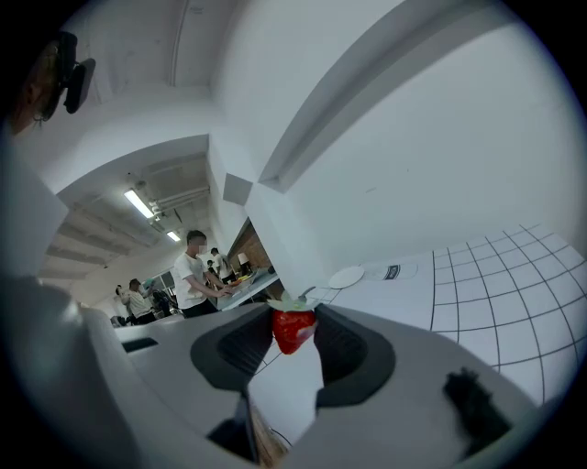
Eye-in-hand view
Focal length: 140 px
Depth-wise, which is further back, the small disc @ (348, 278) or the red strawberry @ (293, 331)? -> the small disc
Work out whether pixel (326, 118) or pixel (384, 168) is the more distant one. -> pixel (326, 118)
how far away is pixel (270, 144) from the camera in this shot -> 68.9 cm
Which is closer: pixel (293, 281), pixel (326, 191)? -> pixel (326, 191)
Work out whether pixel (247, 166) or pixel (407, 251) is the more distant one. -> pixel (247, 166)
What is the true 3D distance from the red strawberry @ (293, 331) to the small disc @ (348, 278)? -> 48.9 cm
how far is it pixel (326, 191) to pixel (326, 118) -> 37.6 cm
